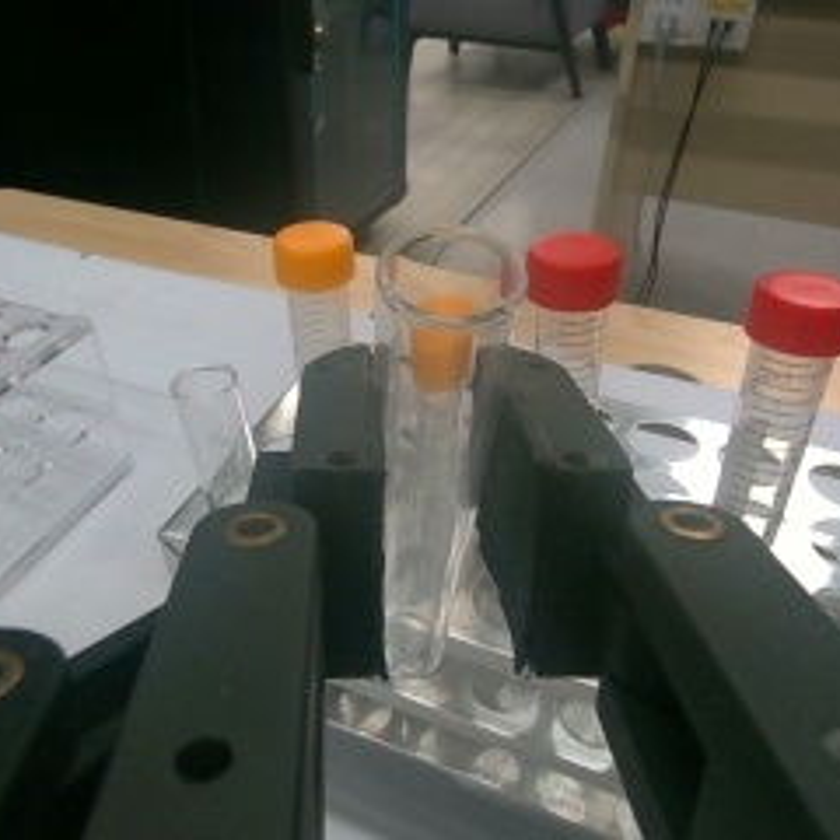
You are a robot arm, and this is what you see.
the orange cap at [316, 243] real width: 2.0 cm
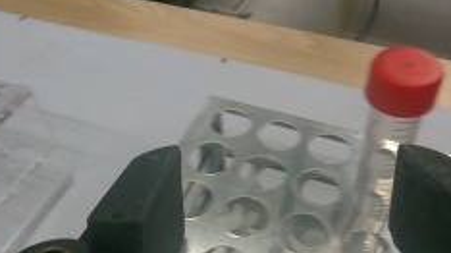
the red cap real width: 1.9 cm
